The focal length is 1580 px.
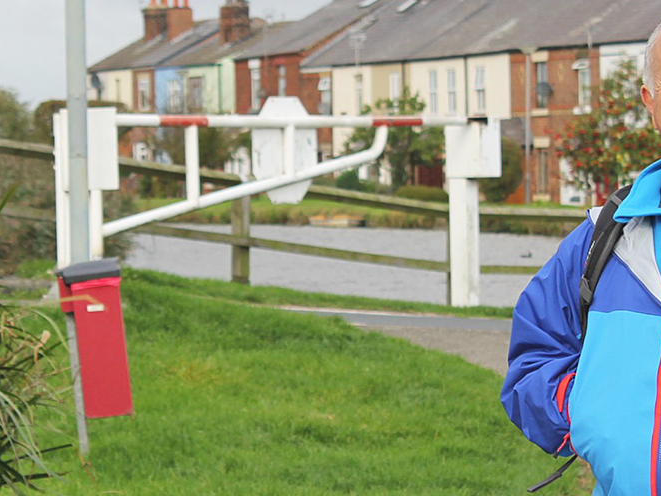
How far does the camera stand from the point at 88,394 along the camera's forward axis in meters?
7.61

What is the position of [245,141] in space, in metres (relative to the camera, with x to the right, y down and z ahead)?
(-3.36, -4.20, 62.05)

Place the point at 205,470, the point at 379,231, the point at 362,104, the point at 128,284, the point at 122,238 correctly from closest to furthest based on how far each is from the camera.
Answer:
the point at 205,470, the point at 128,284, the point at 122,238, the point at 379,231, the point at 362,104

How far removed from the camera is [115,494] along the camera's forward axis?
282 inches

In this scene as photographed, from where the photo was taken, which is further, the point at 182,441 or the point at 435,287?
the point at 435,287

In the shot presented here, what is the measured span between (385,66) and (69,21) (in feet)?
193

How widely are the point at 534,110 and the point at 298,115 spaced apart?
4631 centimetres

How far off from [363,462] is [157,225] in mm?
7554

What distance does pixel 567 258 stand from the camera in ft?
10.4

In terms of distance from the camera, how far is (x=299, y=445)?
853cm

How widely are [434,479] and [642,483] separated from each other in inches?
202

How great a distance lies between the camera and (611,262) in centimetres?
301

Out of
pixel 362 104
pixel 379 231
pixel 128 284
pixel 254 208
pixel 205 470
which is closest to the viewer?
pixel 205 470

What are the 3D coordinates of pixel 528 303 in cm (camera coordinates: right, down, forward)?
(39, 11, 318)

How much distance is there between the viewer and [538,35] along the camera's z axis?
191 ft

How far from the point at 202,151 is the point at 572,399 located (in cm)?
5717

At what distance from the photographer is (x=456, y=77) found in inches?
2443

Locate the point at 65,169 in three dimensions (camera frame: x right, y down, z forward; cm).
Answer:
(-190, -56, 1119)

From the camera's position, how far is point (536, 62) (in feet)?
190

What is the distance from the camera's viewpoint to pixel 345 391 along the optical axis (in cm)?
1006

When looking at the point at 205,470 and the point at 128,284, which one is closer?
the point at 205,470

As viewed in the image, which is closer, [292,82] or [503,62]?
[503,62]

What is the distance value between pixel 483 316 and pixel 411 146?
45755 millimetres
